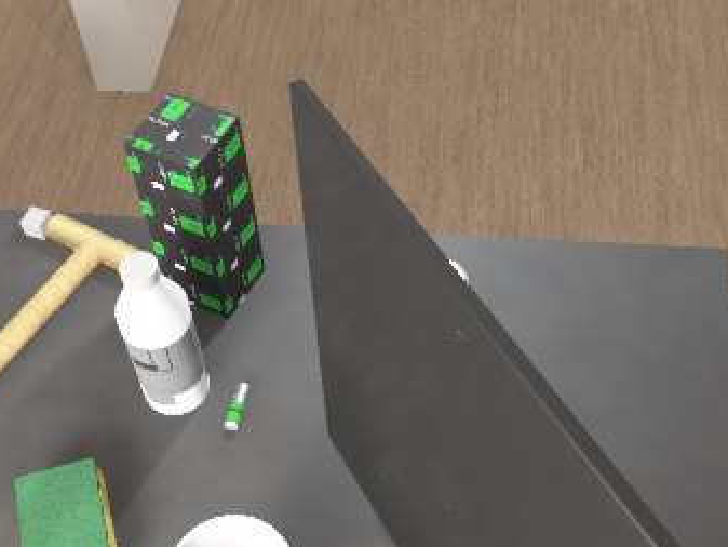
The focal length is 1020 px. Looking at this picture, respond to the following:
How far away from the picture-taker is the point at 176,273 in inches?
37.17

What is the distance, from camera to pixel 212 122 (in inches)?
33.03

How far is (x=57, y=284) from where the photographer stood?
96.3cm

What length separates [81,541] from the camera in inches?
30.65

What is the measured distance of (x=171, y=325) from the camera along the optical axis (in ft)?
2.649

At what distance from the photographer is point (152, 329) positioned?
2.631 ft
